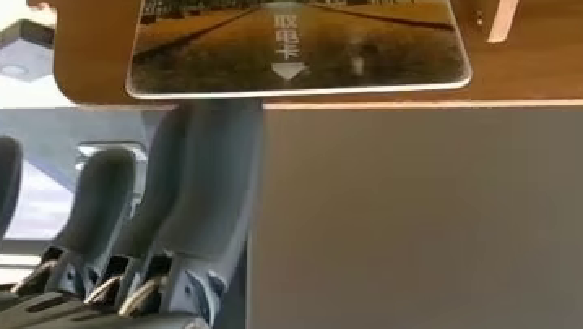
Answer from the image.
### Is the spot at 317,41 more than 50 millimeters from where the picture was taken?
Yes

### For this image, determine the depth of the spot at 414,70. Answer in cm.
12.3 centimeters

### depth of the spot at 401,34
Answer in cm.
12.8 centimeters

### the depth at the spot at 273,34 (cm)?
12.8 centimeters

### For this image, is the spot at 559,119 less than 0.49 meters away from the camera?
Yes

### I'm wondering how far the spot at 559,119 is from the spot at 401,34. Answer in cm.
19.3 centimeters

